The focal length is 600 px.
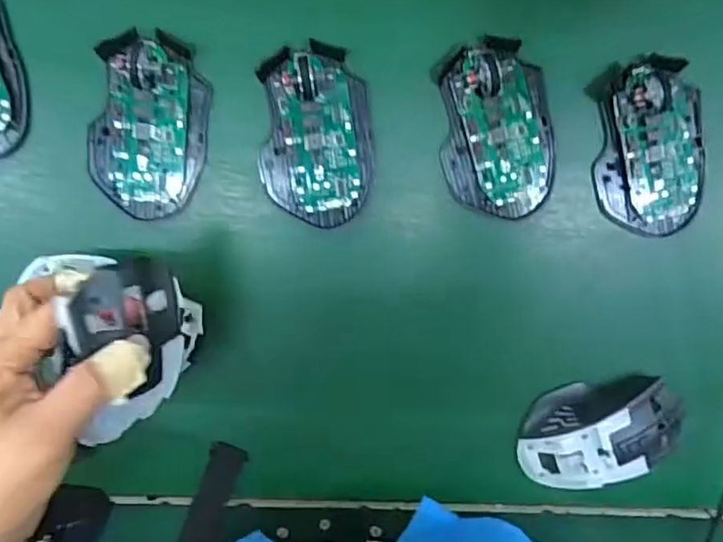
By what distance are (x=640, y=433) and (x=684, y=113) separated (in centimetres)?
21.5

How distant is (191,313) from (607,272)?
30.6 centimetres

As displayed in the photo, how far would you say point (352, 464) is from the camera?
46.4 centimetres

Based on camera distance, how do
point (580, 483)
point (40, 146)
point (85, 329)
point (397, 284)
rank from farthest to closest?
point (397, 284), point (580, 483), point (40, 146), point (85, 329)

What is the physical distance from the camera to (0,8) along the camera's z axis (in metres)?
0.365

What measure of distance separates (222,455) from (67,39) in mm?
304

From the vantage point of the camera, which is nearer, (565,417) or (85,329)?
(85,329)

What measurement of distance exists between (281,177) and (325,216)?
39 millimetres

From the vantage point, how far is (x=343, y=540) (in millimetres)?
400

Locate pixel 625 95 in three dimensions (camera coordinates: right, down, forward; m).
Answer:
(0.170, -0.114, 0.390)

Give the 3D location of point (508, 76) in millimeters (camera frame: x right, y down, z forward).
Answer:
(94, -124, 384)

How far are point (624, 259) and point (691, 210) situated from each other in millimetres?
57

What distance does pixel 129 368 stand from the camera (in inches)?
10.22

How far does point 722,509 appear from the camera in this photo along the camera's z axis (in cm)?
43.2

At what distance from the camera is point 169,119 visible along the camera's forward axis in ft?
1.240

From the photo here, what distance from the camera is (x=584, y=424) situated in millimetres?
410

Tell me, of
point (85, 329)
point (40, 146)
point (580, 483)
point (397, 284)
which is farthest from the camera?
point (397, 284)

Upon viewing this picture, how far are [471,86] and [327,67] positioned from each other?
0.093 meters

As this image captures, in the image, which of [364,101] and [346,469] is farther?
[346,469]

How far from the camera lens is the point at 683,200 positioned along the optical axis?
41.1cm

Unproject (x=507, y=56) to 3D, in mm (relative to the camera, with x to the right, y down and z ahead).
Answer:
(93, -136, 381)

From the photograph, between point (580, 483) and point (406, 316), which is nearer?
point (580, 483)

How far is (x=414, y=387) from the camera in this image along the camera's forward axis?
48.1 centimetres
